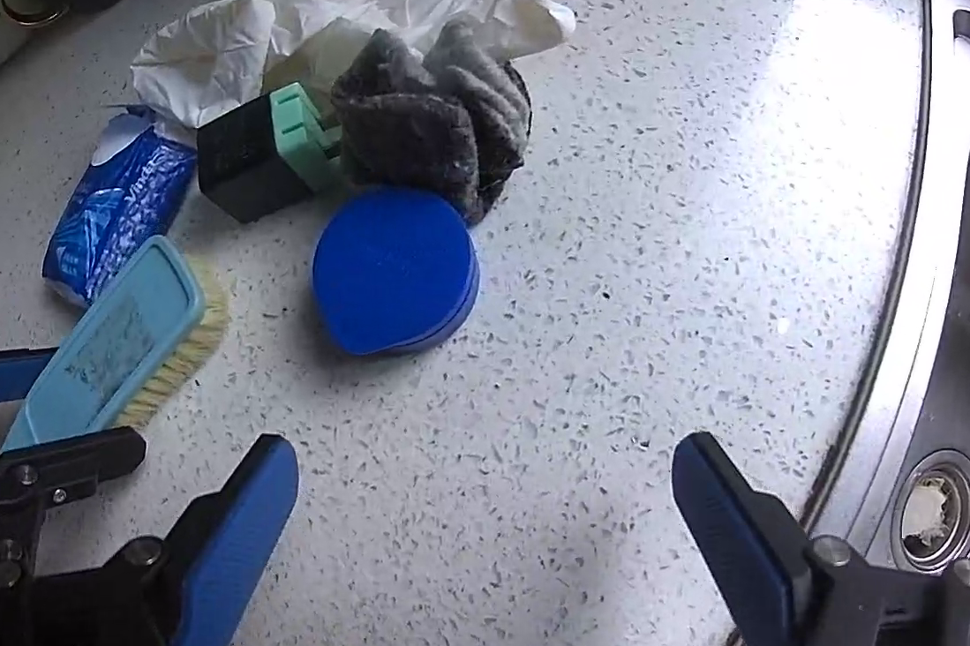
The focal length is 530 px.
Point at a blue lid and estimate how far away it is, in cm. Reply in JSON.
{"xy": [394, 259], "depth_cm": 13.9}
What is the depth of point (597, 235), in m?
0.155
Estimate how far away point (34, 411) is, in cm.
13.4
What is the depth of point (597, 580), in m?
0.128
